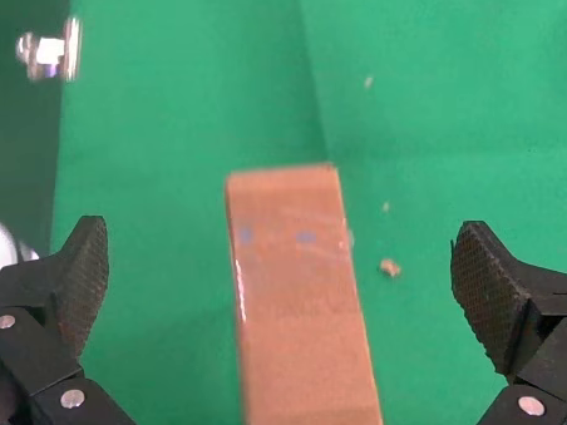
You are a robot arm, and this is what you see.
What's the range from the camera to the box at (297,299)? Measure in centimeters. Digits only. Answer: 22.9
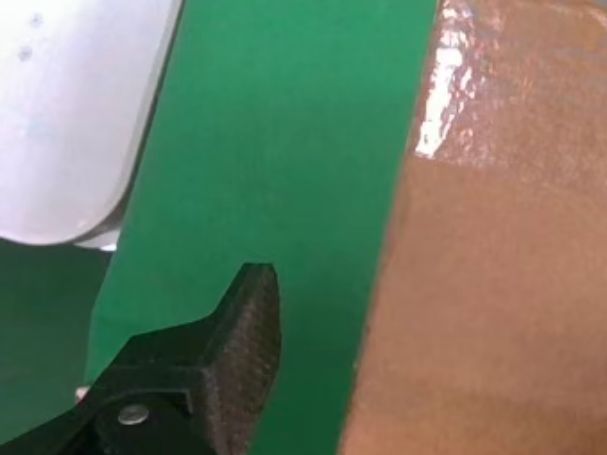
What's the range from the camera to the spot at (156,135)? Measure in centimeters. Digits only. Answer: 42.5
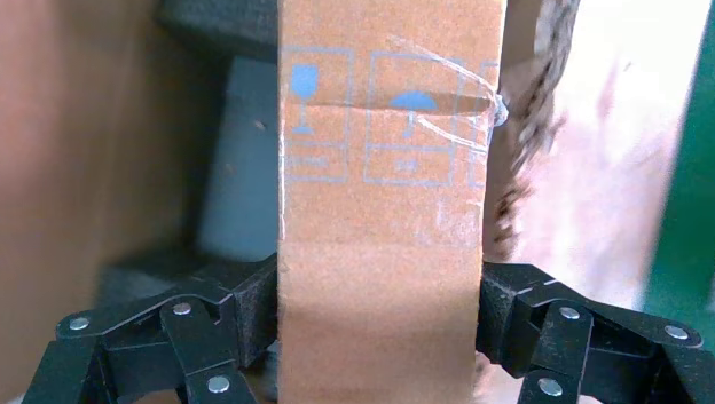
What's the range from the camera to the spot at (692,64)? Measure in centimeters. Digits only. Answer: 44.3
